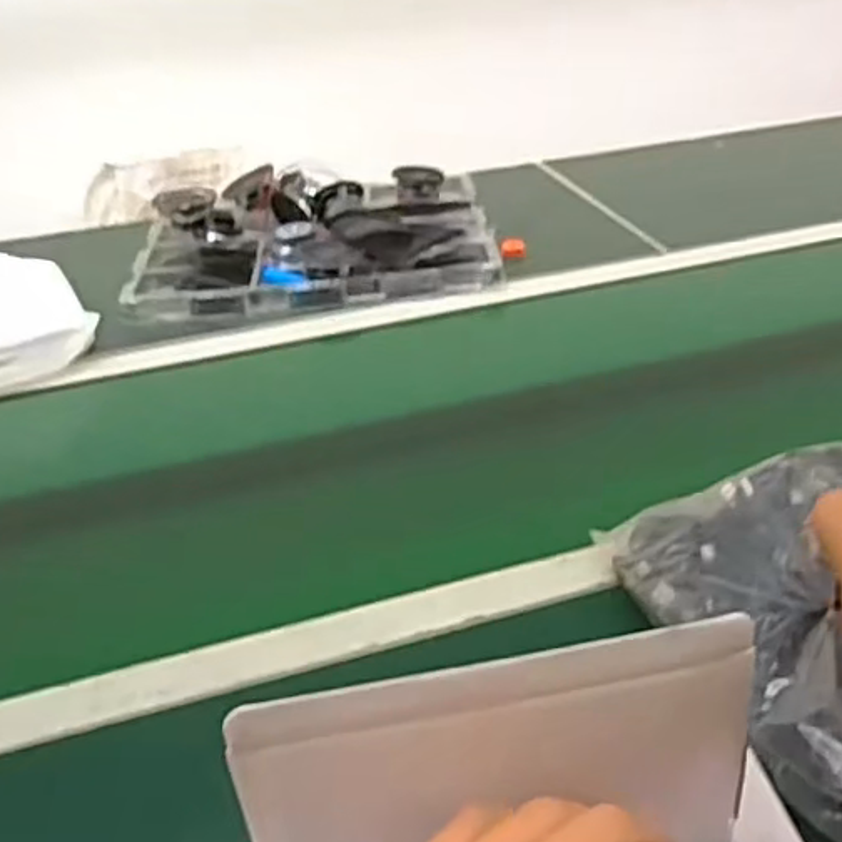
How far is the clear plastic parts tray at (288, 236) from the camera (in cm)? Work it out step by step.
Endpoints: (121, 289), (503, 261)
Actual size ≈ 43.4 cm
Apparent size = √((503 − 121)² + (289 − 261)²) = 383 px
Focal length ≈ 950 px
Depth = focal length × actual size ÷ apparent size = 950 × 43.4 ÷ 383 = 107.7 cm
